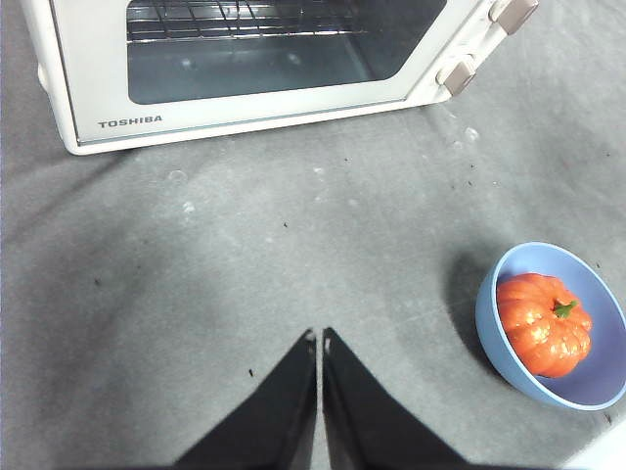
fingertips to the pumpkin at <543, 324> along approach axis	0.19 m.
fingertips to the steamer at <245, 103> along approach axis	0.25 m.
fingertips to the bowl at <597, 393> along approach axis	0.18 m.
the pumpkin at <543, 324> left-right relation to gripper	Right.
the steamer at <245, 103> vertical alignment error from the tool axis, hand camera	0.05 m up.
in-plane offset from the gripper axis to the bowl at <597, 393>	0.21 m right / 0.16 m down.
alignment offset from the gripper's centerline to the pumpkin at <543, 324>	0.17 m right / 0.11 m down.
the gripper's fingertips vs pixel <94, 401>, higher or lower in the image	Higher.
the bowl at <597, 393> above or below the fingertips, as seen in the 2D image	Below.
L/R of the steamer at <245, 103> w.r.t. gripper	Left.
